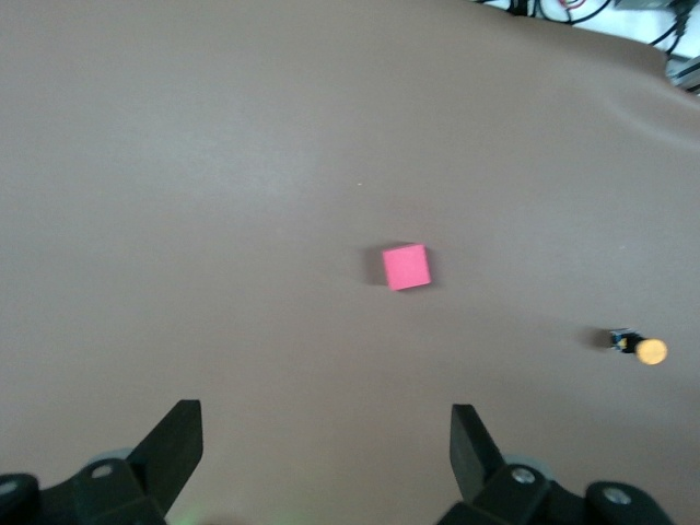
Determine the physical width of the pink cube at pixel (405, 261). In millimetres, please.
61 millimetres
